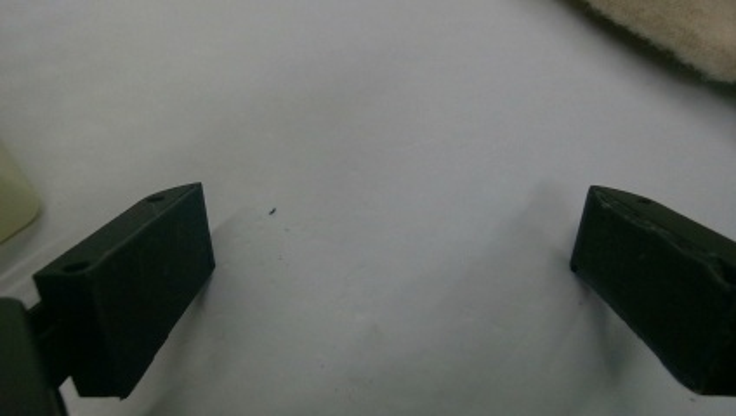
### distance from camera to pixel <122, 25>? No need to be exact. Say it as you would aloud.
One hundred twenty-nine millimetres

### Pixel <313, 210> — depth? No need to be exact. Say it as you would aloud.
One hundred three millimetres

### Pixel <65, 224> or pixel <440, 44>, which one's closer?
Pixel <65, 224>

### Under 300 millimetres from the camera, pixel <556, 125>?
Yes

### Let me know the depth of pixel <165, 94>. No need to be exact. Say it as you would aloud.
One hundred eighteen millimetres

